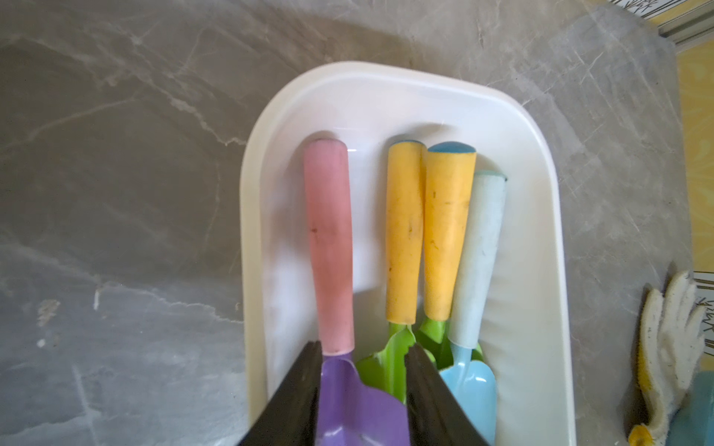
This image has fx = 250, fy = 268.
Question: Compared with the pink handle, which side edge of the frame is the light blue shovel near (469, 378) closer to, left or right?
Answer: Right.

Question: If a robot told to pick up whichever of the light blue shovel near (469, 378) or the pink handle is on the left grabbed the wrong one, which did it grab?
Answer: The light blue shovel.

